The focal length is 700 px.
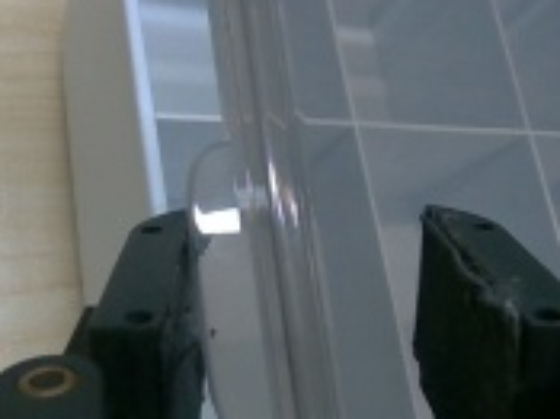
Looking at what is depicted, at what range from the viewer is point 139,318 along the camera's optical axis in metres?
0.075

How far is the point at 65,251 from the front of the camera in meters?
0.185

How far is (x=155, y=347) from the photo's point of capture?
72 millimetres

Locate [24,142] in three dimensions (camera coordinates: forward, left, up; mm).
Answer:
(188, 70, 18)

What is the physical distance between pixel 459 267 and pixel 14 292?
0.126m

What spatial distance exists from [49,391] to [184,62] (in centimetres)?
16.2

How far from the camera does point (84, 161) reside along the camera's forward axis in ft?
0.567

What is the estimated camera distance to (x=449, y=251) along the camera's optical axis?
0.093 metres

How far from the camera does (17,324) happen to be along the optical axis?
17.4cm

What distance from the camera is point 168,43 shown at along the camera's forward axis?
21.5cm

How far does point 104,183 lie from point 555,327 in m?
0.110

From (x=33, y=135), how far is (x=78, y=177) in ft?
0.072

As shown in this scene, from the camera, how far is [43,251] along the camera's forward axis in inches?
7.19

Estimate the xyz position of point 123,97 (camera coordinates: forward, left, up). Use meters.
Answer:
(0.130, 0.030, 0.021)

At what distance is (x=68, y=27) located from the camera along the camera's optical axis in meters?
0.186

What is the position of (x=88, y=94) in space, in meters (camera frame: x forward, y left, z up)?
(0.169, 0.047, 0.028)
